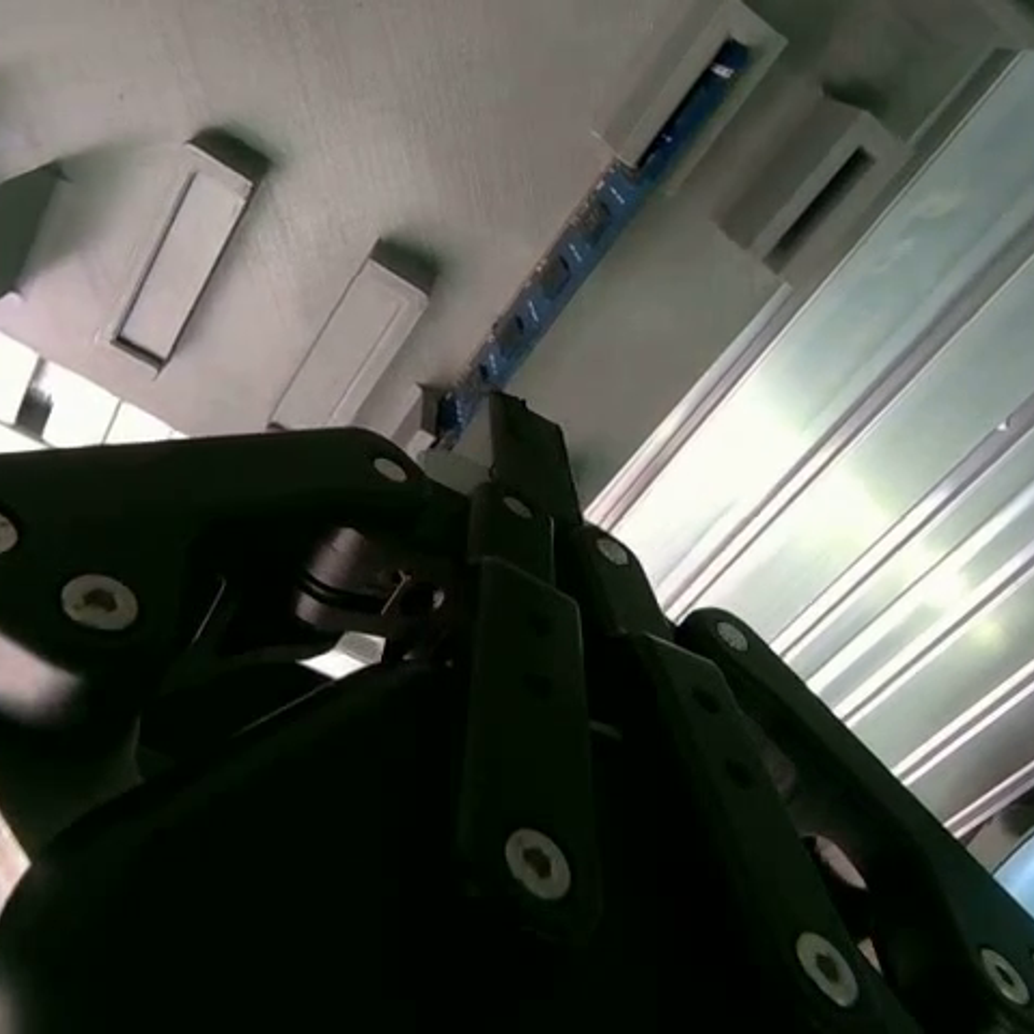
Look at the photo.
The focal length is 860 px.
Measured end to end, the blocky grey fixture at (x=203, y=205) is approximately six centimetres.
